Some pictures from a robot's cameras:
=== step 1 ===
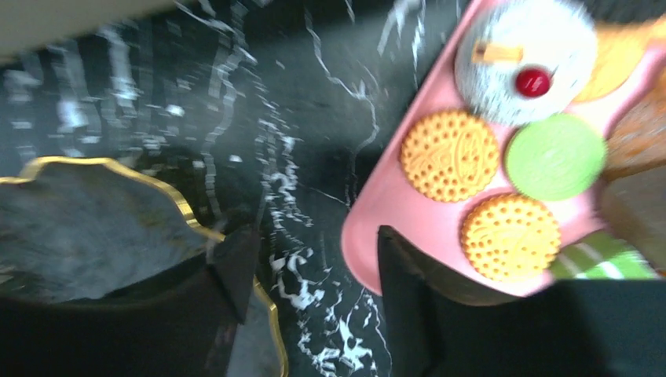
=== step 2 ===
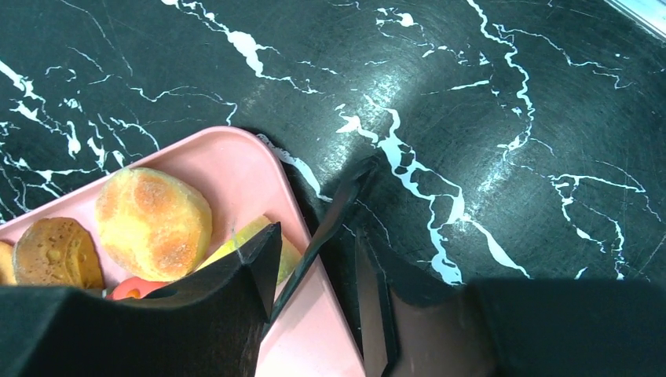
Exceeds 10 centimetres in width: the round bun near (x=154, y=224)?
no
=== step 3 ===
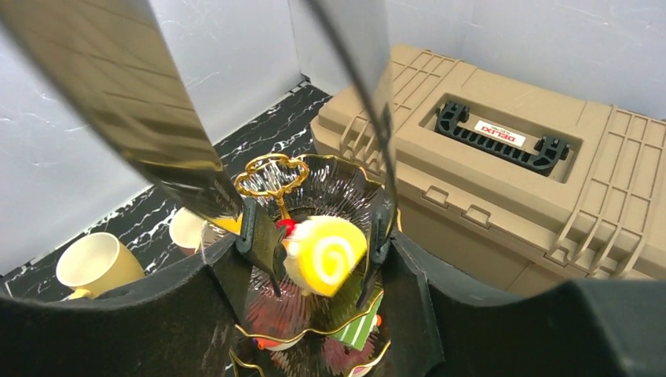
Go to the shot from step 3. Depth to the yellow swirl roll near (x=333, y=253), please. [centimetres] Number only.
25.3
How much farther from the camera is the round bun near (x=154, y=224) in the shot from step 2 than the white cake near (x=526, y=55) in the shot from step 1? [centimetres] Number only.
4.5
